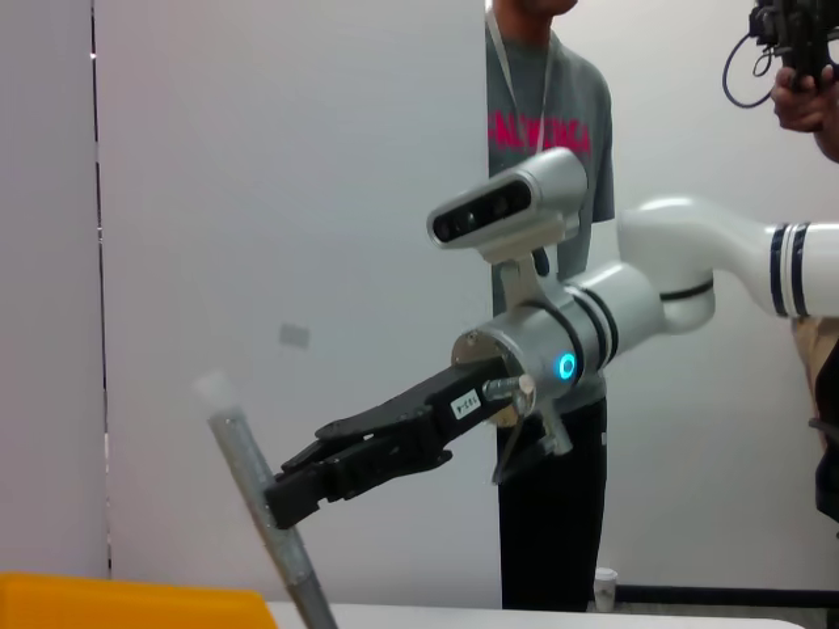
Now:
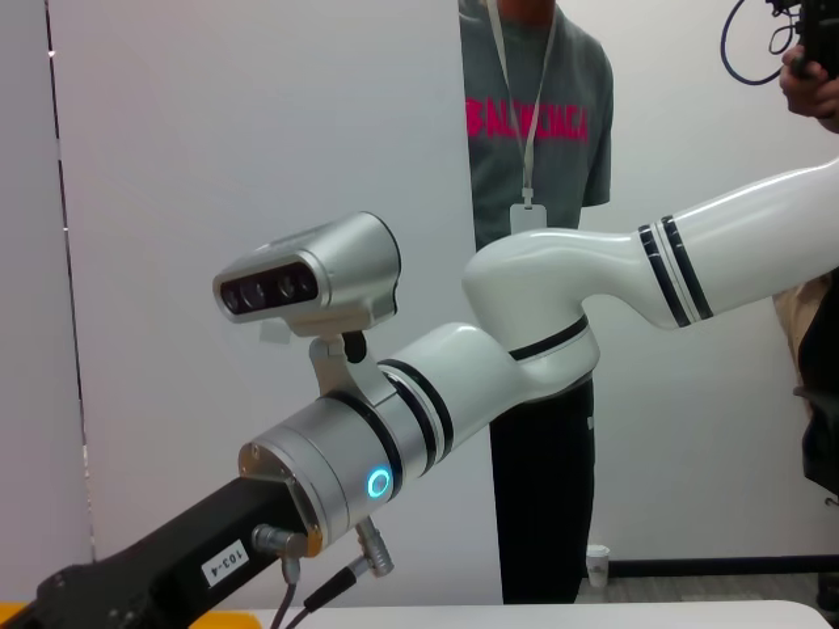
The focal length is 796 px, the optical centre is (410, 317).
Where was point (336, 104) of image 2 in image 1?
[362, 117]
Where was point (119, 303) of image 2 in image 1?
[146, 299]
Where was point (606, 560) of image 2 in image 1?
[613, 583]
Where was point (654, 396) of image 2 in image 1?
[668, 421]
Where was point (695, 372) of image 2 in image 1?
[710, 399]
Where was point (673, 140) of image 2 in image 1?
[697, 167]
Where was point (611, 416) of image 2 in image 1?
[624, 438]
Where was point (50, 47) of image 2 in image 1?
[93, 50]
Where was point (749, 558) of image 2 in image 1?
[757, 589]
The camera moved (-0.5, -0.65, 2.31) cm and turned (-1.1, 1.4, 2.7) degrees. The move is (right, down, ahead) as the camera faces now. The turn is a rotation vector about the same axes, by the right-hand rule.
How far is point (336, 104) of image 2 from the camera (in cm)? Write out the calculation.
Match in image 1: (362, 117)
Lens distortion: small
Without the rotation = (362, 117) rotated by (1.1, -1.4, -2.7) degrees = (332, 103)
Shift in x = 332 - 336 = -4 px, too small to triangulate
Depth by eye: about 76.1 cm
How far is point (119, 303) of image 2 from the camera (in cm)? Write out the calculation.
Match in image 1: (146, 299)
Lens distortion: small
Without the rotation = (146, 299) rotated by (1.1, -1.4, -2.7) degrees = (123, 297)
Shift in y = 297 - 303 = -6 px, too small to triangulate
Depth by eye: about 78.5 cm
